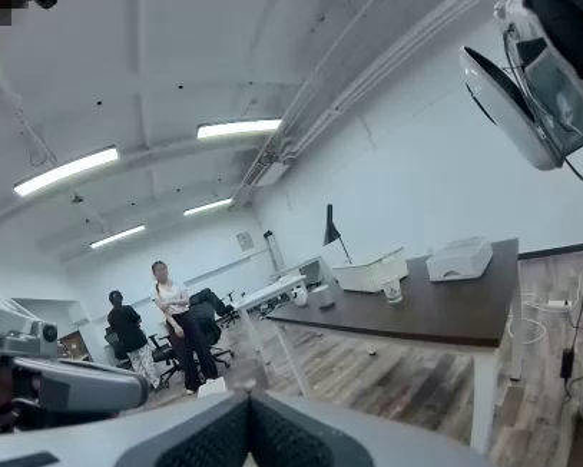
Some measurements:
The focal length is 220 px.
the spot at pixel 371,194 depth value (m) = 3.7
the spot at pixel 103,105 depth value (m) = 2.0
the spot at pixel 58,258 camera distance (m) = 3.3
